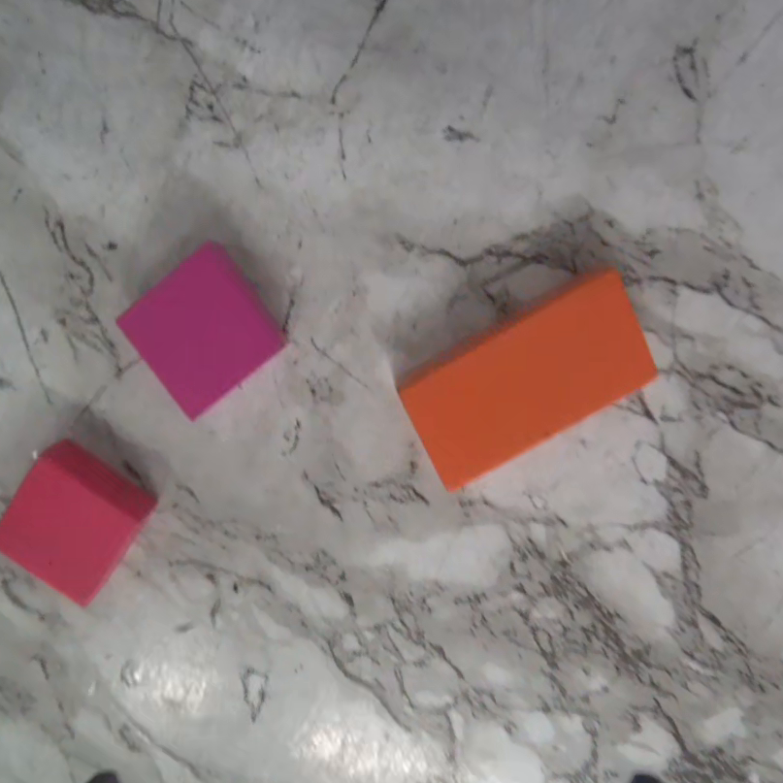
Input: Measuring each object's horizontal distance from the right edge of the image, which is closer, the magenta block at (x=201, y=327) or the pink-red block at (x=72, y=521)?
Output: the magenta block
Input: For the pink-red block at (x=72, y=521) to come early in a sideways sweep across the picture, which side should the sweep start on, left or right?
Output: left
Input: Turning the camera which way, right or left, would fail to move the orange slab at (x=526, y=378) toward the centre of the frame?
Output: left
